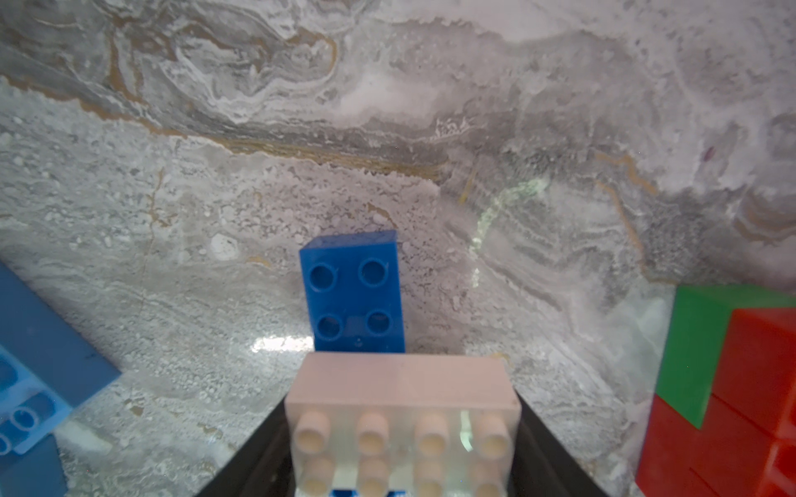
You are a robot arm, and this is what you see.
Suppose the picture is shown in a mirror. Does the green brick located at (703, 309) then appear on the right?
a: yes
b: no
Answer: b
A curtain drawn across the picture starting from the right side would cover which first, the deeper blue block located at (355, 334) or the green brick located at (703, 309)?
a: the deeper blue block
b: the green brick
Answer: b
